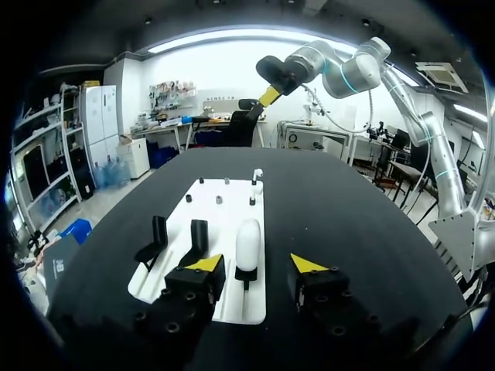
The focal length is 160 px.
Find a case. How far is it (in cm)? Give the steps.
Position in the image: (247, 243)
Edge pixels: (235, 245), (260, 245)
Size in pixels = 260 − 235 = 25 px
Physical size ≈ 2.3 cm
Distance = focal length × physical size ÷ size in pixels = 160 × 2.3 ÷ 25 = 14.7 cm
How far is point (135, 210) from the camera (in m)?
0.27
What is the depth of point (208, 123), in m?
2.36
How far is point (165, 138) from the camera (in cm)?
281.2
